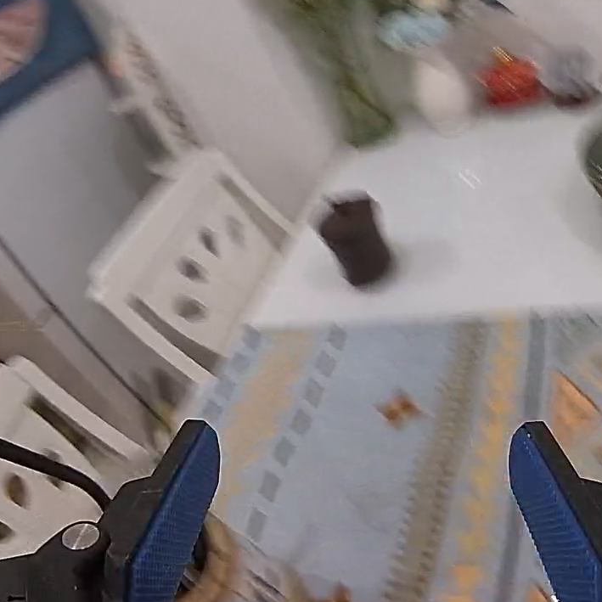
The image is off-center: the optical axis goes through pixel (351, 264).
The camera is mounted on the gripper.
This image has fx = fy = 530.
Relative to the camera, where is the dark cup? Axes are x right, y down, z forward; units are centimeters. Answer: (0.2, -6.5, 58.1)
